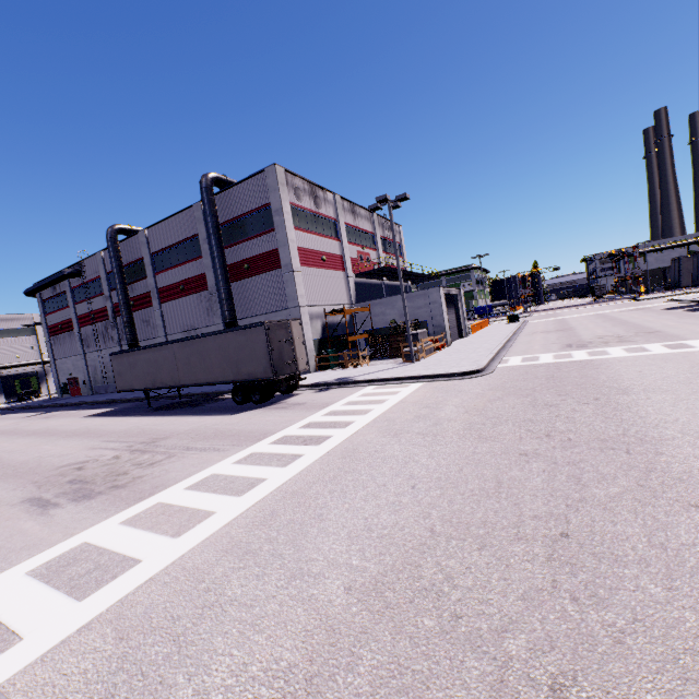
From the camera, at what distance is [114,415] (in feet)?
72.5

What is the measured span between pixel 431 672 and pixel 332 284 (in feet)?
91.9

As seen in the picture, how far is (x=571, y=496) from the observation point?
5199 mm

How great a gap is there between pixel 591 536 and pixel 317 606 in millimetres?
3393

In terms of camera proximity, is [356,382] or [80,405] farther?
[80,405]

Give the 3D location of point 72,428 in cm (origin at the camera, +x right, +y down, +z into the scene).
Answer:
(-1548, 443, 1955)

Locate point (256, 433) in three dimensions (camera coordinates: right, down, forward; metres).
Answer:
(-3.19, 2.86, 11.95)

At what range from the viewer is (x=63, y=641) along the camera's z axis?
3.99 meters

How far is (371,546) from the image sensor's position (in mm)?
4793

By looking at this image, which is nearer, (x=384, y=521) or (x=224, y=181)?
(x=384, y=521)

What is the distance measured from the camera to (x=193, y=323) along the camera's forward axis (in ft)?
102

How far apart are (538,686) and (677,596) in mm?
1736

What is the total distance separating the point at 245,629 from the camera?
3.74 m

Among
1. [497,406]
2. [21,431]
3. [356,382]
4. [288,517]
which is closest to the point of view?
[288,517]

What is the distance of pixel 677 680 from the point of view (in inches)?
103

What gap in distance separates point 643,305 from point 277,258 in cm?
4458

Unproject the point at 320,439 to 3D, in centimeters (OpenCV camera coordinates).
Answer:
(-83, 258, 1001)

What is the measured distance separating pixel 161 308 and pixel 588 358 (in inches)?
1318

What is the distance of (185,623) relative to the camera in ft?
13.0

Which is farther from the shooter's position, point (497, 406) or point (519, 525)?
point (497, 406)

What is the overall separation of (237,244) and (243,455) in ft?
71.2

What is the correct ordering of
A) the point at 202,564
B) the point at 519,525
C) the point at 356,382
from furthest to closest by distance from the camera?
the point at 356,382
the point at 202,564
the point at 519,525

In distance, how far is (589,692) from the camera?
263 centimetres
